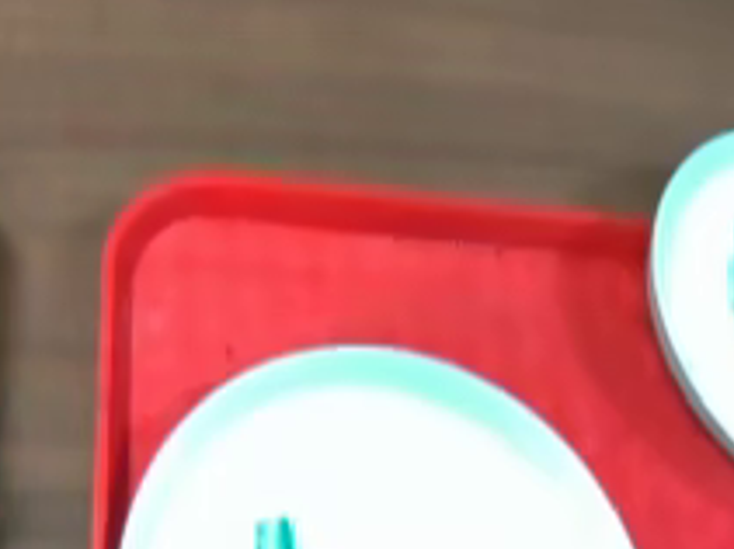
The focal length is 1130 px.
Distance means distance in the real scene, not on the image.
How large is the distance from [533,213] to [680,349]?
8.2 centimetres

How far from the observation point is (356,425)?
1.407ft

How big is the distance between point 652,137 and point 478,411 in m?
0.206

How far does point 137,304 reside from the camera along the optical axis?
432 mm

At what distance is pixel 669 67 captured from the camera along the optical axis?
604 millimetres

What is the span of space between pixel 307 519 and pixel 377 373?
0.195 ft

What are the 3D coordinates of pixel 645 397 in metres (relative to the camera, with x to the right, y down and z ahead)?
(0.113, 0.049, 0.484)

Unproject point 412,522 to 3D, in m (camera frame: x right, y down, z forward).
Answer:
(0.015, 0.088, 0.421)

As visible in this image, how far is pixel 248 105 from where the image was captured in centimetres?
50.3

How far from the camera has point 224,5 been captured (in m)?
0.530

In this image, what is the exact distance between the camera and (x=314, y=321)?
452 mm

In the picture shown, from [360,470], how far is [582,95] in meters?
0.246

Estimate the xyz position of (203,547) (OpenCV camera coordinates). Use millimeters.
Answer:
(-56, 91, 390)

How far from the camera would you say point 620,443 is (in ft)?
1.539

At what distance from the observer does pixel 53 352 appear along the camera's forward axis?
41.3 cm

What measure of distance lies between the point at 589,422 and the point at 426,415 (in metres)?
0.074

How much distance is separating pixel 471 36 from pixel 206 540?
296 millimetres

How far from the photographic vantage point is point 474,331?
47.4cm
